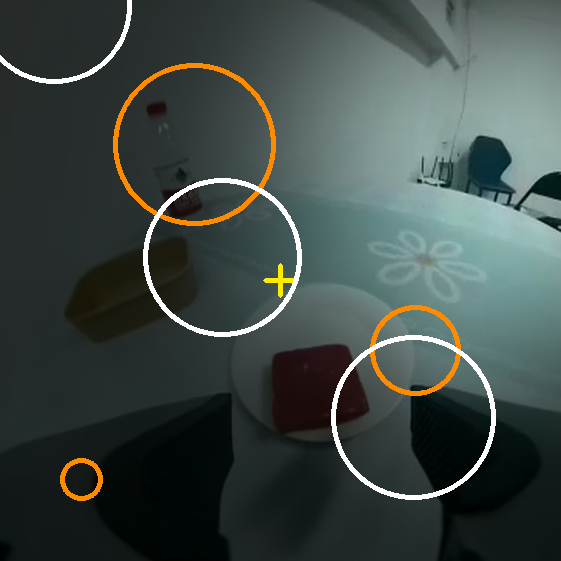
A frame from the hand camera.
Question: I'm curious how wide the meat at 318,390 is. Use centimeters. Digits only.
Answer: 6.2

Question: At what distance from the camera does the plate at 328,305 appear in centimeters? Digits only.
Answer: 23.6

